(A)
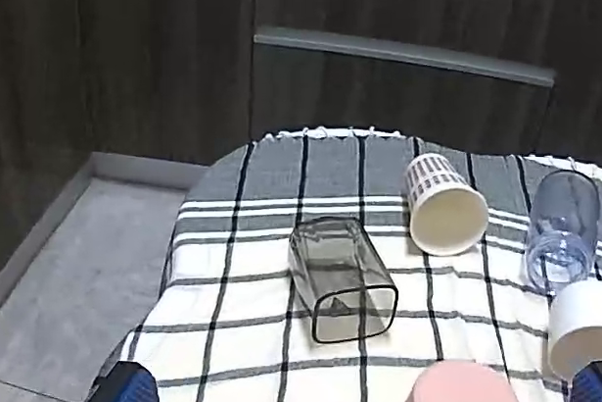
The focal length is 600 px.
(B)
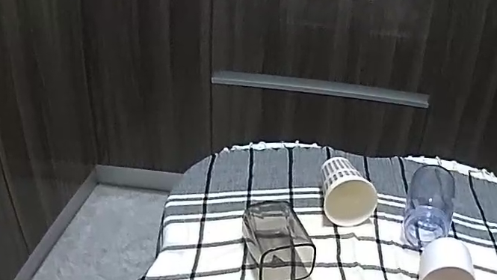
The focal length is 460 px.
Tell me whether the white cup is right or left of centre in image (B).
right

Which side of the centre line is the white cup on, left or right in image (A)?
right

